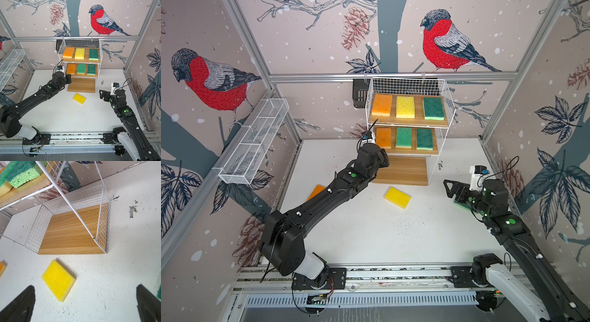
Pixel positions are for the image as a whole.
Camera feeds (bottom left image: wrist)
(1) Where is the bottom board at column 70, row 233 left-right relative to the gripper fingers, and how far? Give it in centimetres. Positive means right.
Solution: -5.4
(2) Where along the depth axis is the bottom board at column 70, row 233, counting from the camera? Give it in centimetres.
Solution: 41.9
